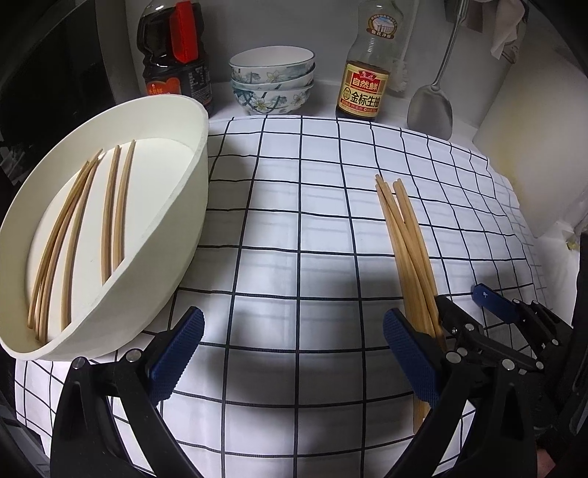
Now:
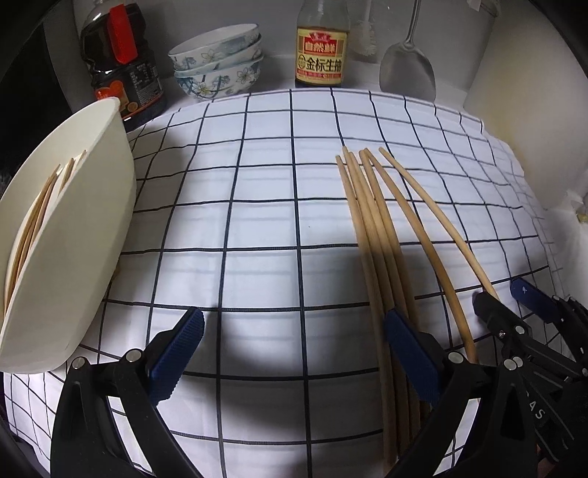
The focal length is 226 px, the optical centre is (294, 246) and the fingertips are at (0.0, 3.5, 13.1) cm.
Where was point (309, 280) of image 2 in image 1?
[363, 278]
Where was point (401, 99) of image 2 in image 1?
[424, 137]
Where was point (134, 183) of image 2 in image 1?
[207, 183]
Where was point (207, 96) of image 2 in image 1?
[262, 111]
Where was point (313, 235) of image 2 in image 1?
[364, 246]
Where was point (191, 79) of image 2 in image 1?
[251, 93]
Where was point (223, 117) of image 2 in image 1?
[281, 135]
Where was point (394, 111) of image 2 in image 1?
[418, 148]
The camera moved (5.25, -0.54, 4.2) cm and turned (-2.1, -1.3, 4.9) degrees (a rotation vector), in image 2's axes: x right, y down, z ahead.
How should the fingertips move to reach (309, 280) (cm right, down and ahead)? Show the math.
Same point in image 1: (363, 278)
Lens distortion: too large to triangulate
Estimated depth ≈ 13.2 cm
Right of the camera = (x - centre x) · depth / focal length = (309 - 294) · 13.2 / 226 = 0.9 cm
Down from the camera = (y - centre y) · depth / focal length = (280 - 246) · 13.2 / 226 = 2.0 cm
Offset = (right, down, depth) - fingertips = (0.9, 2.0, 13.2) - (0.0, 3.5, 13.1) = (0.9, -1.5, 0.1) cm
Would closing now pinch that exact spot? maybe
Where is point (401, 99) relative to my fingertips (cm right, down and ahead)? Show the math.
Same point in image 1: (424, 137)
Lens distortion: too large to triangulate
Estimated depth ≈ 21.3 cm
Right of the camera ≈ 13.3 cm
Down from the camera ≈ -18.2 cm
Offset = (right, down, depth) - fingertips = (13.3, -18.2, 21.3) - (0.0, 3.5, 13.1) = (13.3, -21.7, 8.2) cm
Would closing now pinch that exact spot? no
